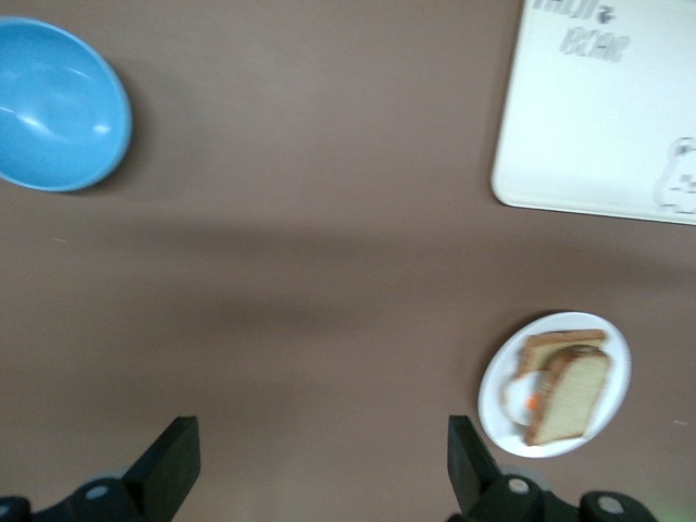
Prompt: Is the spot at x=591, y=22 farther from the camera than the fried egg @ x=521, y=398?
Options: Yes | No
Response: No

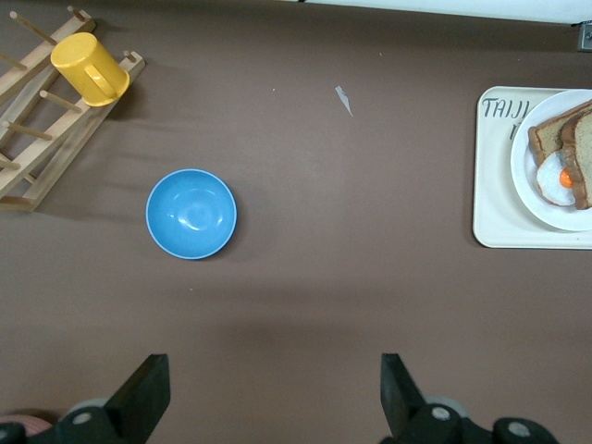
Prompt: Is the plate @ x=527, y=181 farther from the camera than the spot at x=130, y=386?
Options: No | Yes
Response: Yes

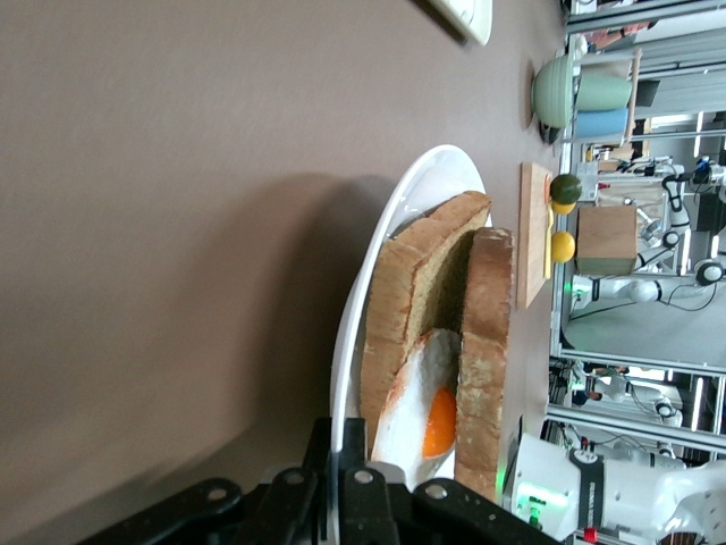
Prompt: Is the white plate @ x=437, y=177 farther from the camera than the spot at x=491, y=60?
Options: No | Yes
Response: No

